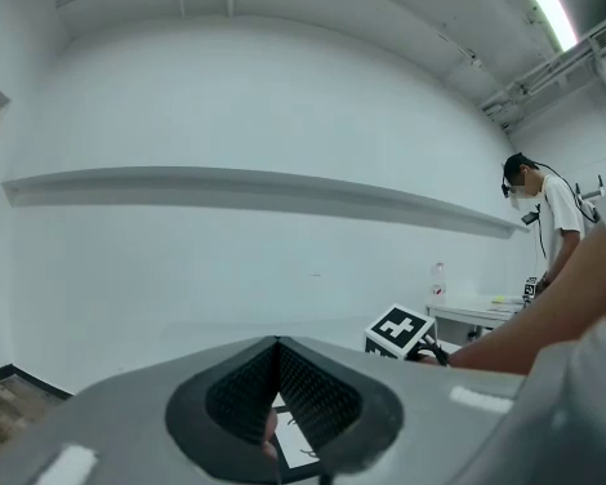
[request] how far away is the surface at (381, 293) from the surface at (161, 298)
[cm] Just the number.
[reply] 120.4
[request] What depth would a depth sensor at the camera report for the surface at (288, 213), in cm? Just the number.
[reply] 101.6
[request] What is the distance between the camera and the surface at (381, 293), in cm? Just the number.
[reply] 113.4
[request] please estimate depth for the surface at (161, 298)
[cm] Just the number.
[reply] 77.9
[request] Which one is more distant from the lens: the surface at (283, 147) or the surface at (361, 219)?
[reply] surface at (361, 219)
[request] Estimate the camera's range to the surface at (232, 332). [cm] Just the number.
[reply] 73.1
